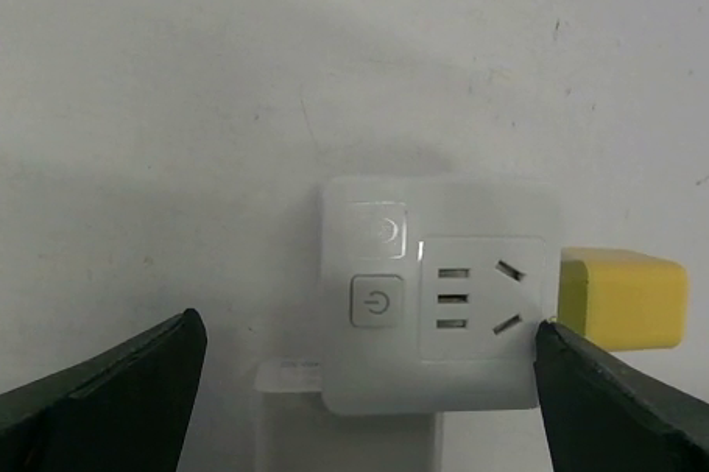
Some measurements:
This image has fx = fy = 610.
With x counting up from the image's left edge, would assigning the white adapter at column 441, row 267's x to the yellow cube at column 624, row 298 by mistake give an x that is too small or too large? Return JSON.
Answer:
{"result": "too small"}
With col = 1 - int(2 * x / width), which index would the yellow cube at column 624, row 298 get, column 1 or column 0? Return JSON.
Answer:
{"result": "column 0"}
